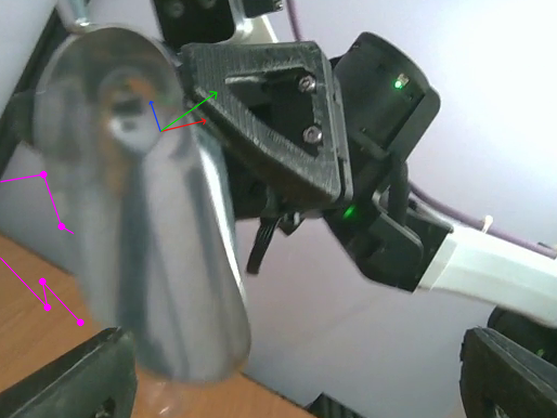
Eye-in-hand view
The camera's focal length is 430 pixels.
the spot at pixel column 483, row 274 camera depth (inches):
13.2
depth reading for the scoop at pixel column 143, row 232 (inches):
5.0
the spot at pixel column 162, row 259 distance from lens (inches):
5.0
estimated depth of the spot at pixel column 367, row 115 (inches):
10.0
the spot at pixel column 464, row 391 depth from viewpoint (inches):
3.6
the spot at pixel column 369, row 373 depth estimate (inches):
32.2
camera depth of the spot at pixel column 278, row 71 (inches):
5.9
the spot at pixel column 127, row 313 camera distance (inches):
5.3
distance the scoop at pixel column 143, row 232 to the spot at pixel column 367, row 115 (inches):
6.7
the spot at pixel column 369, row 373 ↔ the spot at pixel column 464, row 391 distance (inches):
31.1
